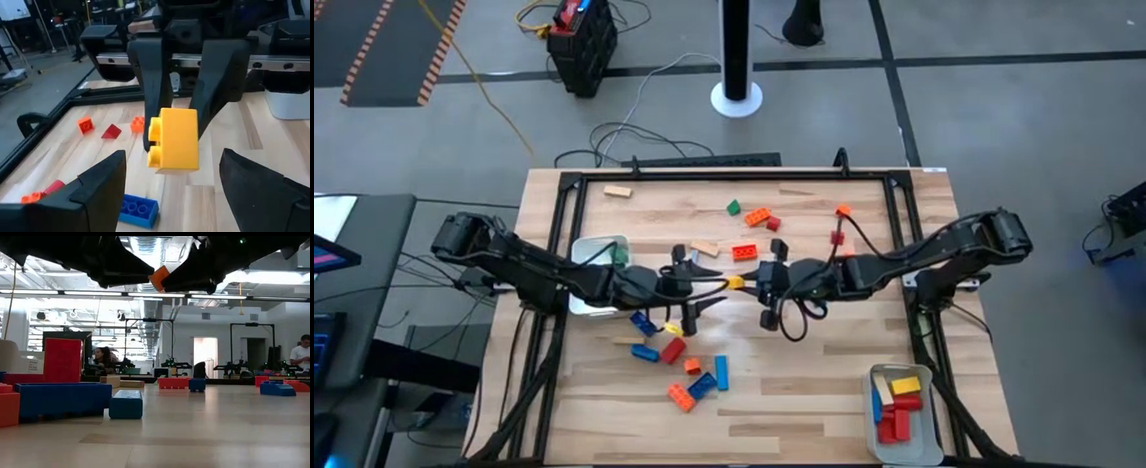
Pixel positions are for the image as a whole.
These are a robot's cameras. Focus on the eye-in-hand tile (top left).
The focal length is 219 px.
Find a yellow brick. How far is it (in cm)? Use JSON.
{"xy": [174, 139], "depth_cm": 11.0}
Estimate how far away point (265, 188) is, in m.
0.069
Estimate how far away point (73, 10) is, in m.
4.527
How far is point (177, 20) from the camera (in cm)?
16.6
